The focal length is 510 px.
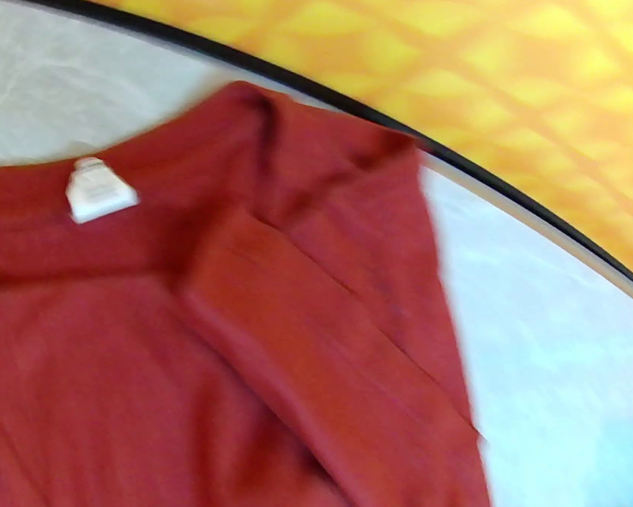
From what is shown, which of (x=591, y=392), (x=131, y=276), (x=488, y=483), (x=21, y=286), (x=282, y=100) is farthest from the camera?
(x=591, y=392)

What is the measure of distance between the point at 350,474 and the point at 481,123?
206mm

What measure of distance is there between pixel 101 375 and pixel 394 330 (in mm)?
148

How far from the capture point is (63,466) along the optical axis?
16.4cm

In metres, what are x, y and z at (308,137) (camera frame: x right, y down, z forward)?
(-0.003, -0.057, 0.249)

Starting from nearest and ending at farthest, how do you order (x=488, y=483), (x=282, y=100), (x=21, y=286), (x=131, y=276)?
(x=21, y=286)
(x=131, y=276)
(x=282, y=100)
(x=488, y=483)

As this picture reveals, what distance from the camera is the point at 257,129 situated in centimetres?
23.6

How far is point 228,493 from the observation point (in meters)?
0.199

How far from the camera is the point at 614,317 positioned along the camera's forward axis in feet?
1.399

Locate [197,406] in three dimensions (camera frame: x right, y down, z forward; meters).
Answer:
(-0.048, 0.063, 0.199)

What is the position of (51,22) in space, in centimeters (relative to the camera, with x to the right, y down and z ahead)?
(-11.8, -11.0, 19.1)

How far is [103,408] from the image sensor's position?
0.579 ft

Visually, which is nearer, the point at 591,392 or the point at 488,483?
the point at 488,483

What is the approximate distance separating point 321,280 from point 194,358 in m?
0.071

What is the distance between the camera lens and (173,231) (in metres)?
0.207

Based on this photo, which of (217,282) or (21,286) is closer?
(21,286)

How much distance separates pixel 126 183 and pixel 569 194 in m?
0.302

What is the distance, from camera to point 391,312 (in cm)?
26.0

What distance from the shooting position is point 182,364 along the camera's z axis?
0.198 meters

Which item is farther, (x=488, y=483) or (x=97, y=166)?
(x=488, y=483)

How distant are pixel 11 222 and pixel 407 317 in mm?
197

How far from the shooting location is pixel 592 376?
0.388 meters

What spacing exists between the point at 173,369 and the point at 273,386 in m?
0.046
